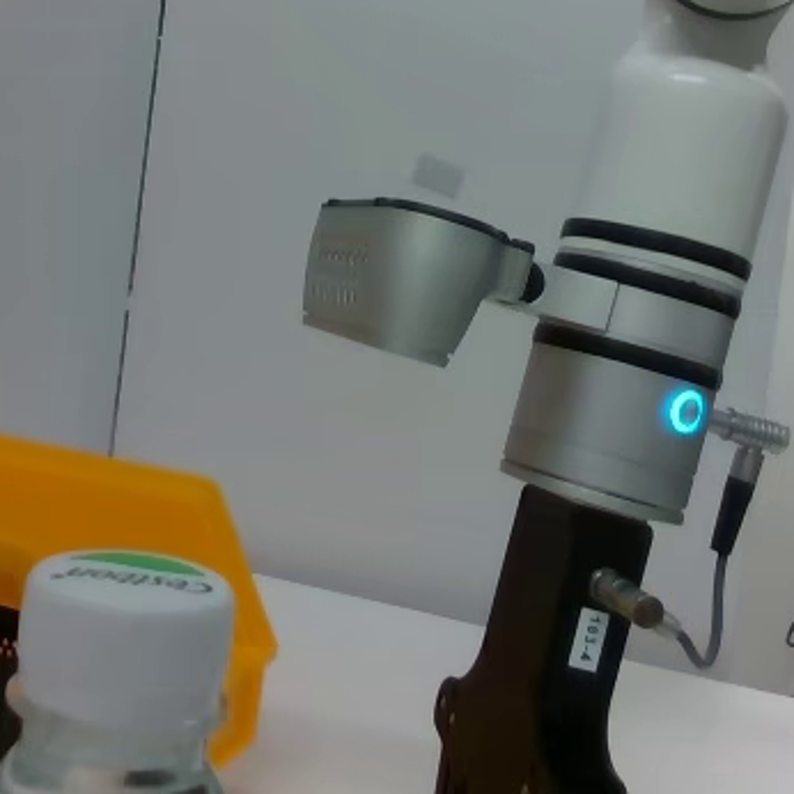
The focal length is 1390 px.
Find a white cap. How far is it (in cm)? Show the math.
Pixel: (122, 613)
Edges: (22, 624), (229, 655)
Apparent size = sqrt((229 - 22)^2 + (655 - 624)^2) = 209 px
True size ≈ 3.1 cm
Distance from the camera = focal length * true size / apparent size = 1390 * 3.1 / 209 = 20.6 cm
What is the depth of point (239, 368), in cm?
89.7
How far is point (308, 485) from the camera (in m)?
0.880
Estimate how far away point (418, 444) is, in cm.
86.0
